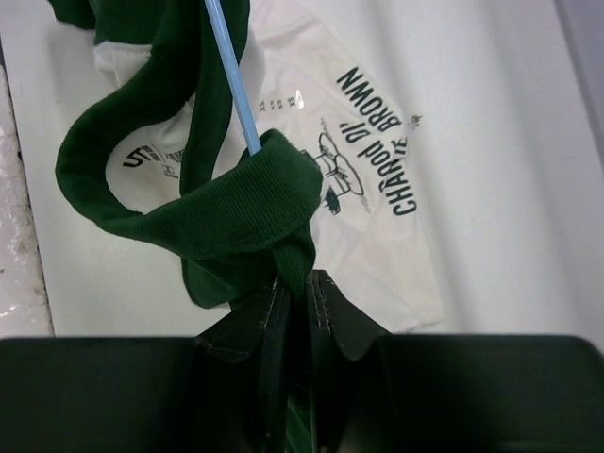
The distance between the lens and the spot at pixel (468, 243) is 45.4 cm.
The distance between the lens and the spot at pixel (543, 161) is 48.7 cm.
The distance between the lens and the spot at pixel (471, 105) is 47.7 cm.
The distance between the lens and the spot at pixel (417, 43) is 47.3 cm.
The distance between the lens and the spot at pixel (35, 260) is 36.5 cm.
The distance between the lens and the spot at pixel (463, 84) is 47.9 cm.
